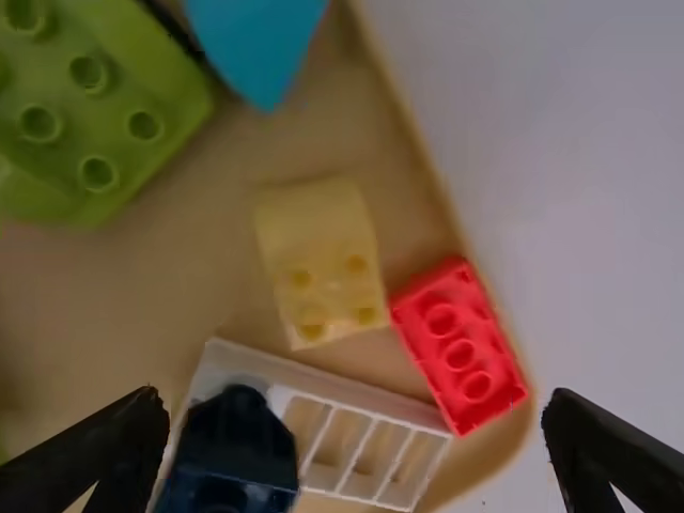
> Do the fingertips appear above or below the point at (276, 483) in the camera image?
In the camera image, the fingertips are above the point at (276, 483).
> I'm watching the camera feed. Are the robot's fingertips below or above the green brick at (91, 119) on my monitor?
The robot's fingertips appear below the green brick at (91, 119) in the image.
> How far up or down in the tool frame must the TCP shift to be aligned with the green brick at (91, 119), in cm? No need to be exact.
The up/down offset of the green brick at (91, 119) from the tool axis, in gripper coordinates, is 6 cm up.
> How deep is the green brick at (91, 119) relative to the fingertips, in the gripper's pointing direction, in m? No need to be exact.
Around 0.04 m to go.
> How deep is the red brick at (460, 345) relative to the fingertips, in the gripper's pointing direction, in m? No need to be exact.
Around 0.06 m to go.
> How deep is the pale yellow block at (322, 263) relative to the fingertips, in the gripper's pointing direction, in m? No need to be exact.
Around 0.05 m to go.
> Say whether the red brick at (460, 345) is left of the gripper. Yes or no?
No
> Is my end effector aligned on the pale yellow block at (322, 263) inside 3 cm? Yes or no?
Yes
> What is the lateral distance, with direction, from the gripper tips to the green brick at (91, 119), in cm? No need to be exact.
For the green brick at (91, 119): 6 cm to the left.
